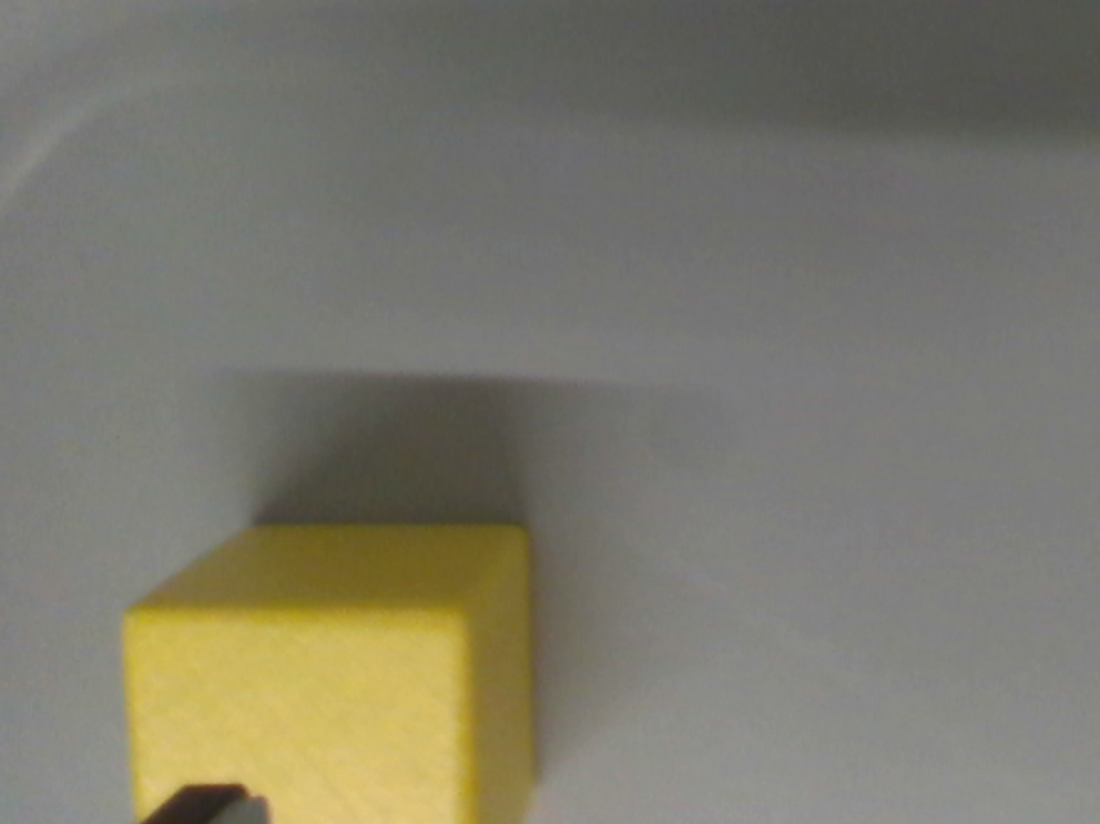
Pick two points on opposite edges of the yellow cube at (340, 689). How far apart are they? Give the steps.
Physical span ≈ 5.8 cm
Edge pixels: (128, 689), (531, 689)
Span in the image = 531 − 128 = 403 px
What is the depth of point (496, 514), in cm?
23.6
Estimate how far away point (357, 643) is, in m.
0.19
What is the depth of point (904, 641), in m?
0.24
